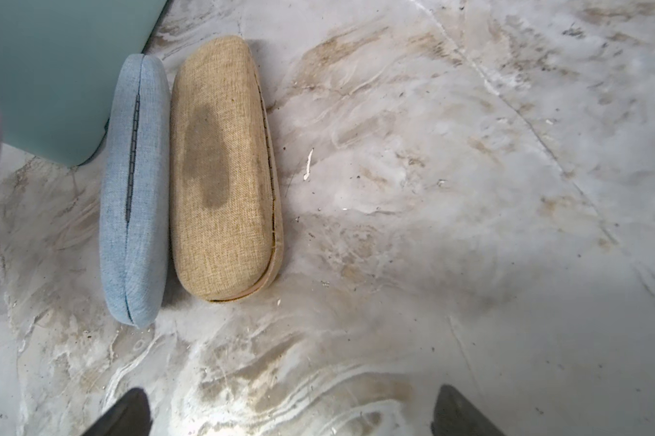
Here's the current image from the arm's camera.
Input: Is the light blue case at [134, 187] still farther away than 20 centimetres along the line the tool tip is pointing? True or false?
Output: False.
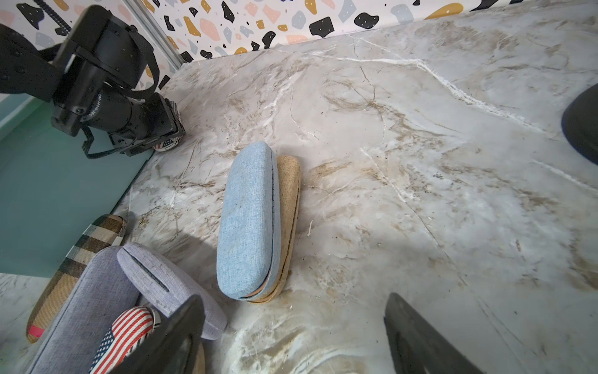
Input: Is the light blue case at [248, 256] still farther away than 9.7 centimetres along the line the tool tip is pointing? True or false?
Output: False.
